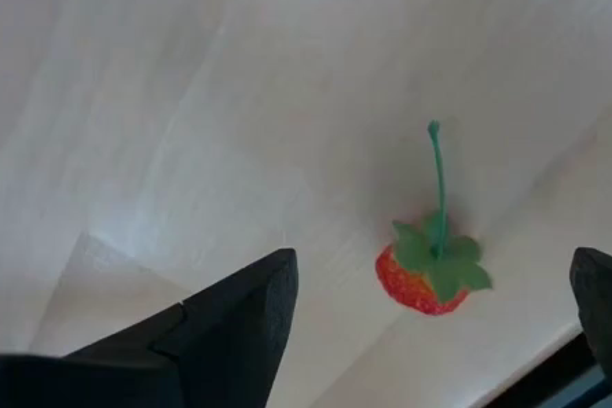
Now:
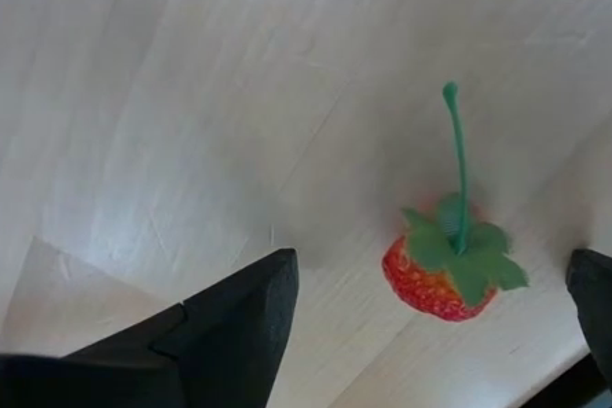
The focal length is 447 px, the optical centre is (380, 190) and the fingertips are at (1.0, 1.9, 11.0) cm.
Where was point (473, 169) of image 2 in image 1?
[454, 189]
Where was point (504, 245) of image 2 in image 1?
[476, 254]
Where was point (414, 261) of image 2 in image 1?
[400, 264]
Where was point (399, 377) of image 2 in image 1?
[388, 365]
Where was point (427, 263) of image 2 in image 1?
[410, 266]
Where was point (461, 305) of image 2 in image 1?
[437, 302]
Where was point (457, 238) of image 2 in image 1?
[436, 247]
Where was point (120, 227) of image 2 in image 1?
[155, 225]
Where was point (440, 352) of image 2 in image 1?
[424, 342]
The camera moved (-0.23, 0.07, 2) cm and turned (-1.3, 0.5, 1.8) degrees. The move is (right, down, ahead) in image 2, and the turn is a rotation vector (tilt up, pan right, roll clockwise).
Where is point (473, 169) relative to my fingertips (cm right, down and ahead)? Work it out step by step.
Match in image 1: (454, 189)
Lens distortion: small
Corrected for the turn = (454, 189) rotated by (1.3, -0.5, -1.8) degrees = (450, 177)
Disparity in x = 450 - 473 = -23 px
Pixels from centre = 450 - 380 = 70 px
Depth = (focal length * move right - pixels from centre * move ahead) / disparity = (447 * (-0.23) - 70 * 2) / (-23) = (-102.81 - 140) / (-23) = -242.81 / (-23) = 10.6 cm
Right of the camera = (x - centre x) * depth / focal length = (473 - 380) * 10.6 / 447 = 2.2 cm
Down from the camera = (y - centre y) * depth / focal length = (169 - 190) * 10.6 / 447 = -0.5 cm
Offset = (right, down, depth) - fingertips = (2.2, -0.5, 10.6) - (1.0, 1.9, 11.0) = (1.2, -2.4, -0.4) cm
Would the fingertips close on that exact spot? no
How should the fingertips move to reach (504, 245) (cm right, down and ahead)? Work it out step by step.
Match in image 1: (476, 254)
Lens distortion: small
Corrected for the turn = (476, 254) rotated by (1.3, -0.5, -1.8) degrees = (473, 241)
Disparity in x = 473 - 504 = -31 px
Pixels from centre = 473 - 380 = 93 px
Depth = (focal length * move right - pixels from centre * move ahead) / disparity = (447 * (-0.23) - 93 * 2) / (-31) = (-102.81 - 186) / (-31) = -288.81 / (-31) = 9.3 cm
Right of the camera = (x - centre x) * depth / focal length = (504 - 380) * 9.3 / 447 = 2.6 cm
Down from the camera = (y - centre y) * depth / focal length = (245 - 190) * 9.3 / 447 = 1.1 cm
Offset = (right, down, depth) - fingertips = (2.6, 1.1, 9.3) - (1.0, 1.9, 11.0) = (1.6, -0.8, -1.7) cm
Would the fingertips close on that exact spot? maybe
